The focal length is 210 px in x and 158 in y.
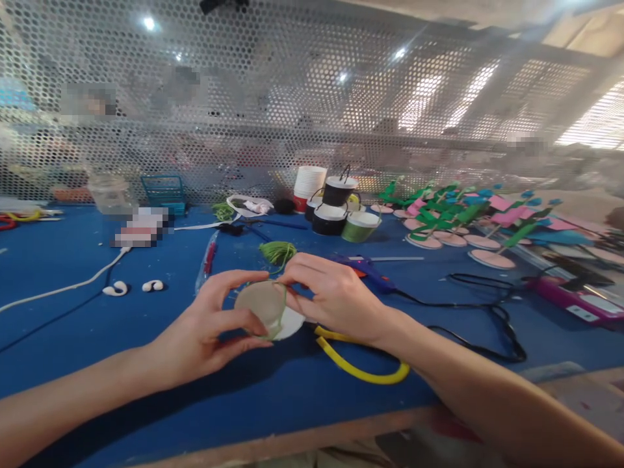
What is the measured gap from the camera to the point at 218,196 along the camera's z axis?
58.2 cm

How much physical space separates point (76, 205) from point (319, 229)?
24.56 inches

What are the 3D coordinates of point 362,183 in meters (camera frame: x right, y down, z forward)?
(0.253, -0.355, 1.212)

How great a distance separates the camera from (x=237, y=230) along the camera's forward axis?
0.447 m

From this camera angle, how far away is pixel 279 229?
1.674 ft

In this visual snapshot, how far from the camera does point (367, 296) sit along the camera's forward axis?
0.636 ft

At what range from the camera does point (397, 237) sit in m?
0.598

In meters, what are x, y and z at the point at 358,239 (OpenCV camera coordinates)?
(0.099, 0.017, 0.512)

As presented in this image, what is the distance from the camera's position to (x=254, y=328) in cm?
17.4

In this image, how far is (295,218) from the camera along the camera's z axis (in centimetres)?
57.9

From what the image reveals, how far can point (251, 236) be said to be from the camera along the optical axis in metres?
0.454

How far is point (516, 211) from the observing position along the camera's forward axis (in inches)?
23.36

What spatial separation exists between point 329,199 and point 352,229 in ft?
0.363

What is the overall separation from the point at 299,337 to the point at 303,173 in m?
0.478

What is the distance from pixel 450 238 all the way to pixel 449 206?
0.165m

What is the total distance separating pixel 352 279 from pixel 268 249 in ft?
0.724

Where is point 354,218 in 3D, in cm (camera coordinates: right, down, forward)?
(8.7, -4.5, 49.4)
